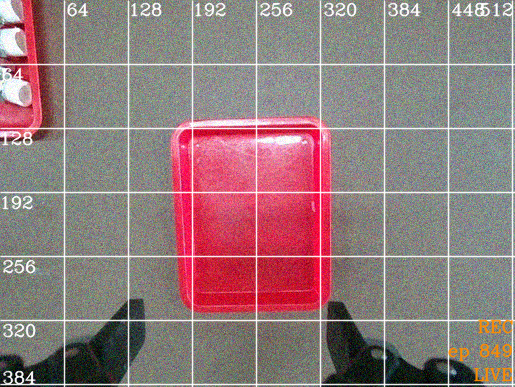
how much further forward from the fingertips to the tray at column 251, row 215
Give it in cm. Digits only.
39.5
